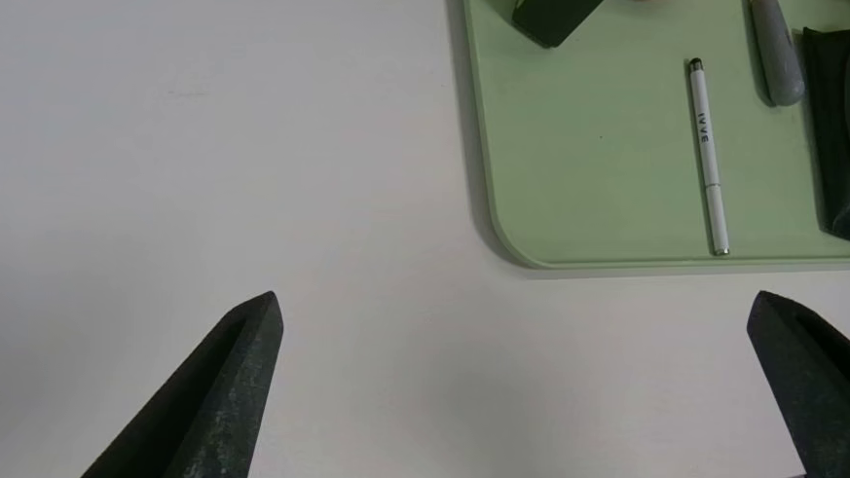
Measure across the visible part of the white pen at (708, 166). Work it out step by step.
Real span ≈ 13.6 cm
Edges: (694, 58), (721, 255)
Apparent span = sqrt((721 - 694)^2 + (255 - 58)^2) = 199 px
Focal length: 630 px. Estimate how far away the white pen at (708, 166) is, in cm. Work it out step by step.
Distance = focal length * real span / apparent span = 630 * 13.6 / 199 = 43.1 cm
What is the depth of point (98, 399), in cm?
26.4
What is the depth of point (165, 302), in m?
0.279
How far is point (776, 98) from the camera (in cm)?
44.6
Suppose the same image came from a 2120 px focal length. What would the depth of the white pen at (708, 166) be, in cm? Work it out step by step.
Distance = focal length * real span / apparent span = 2120 * 13.6 / 199 = 144.9 cm
